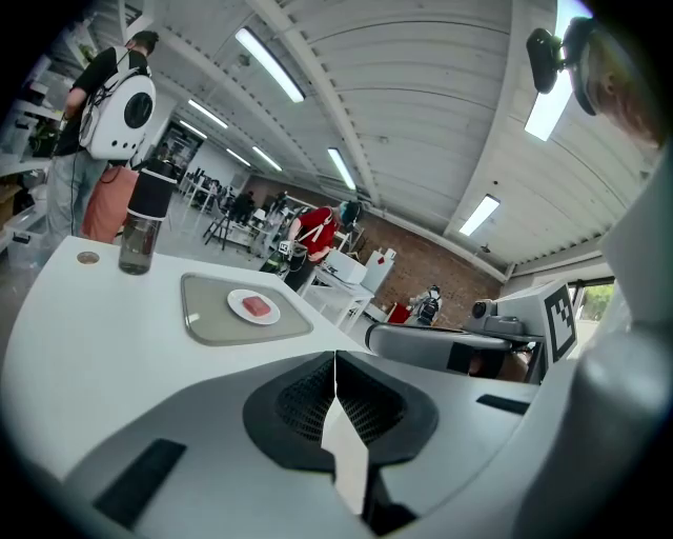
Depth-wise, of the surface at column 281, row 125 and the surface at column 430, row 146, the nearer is the surface at column 430, row 146.
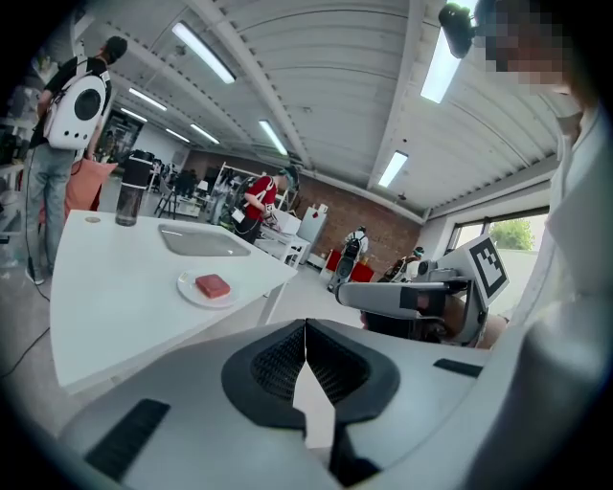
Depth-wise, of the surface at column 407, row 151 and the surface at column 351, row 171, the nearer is the surface at column 407, row 151.
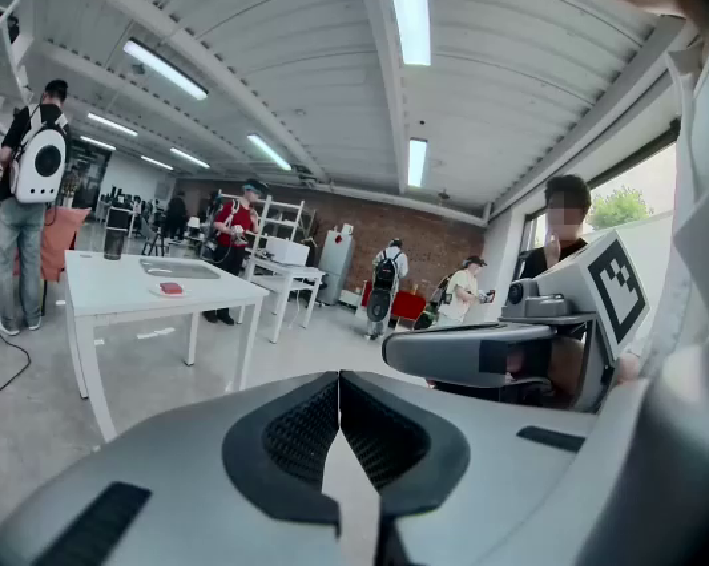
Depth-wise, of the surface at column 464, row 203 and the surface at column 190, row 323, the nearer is the surface at column 190, row 323.
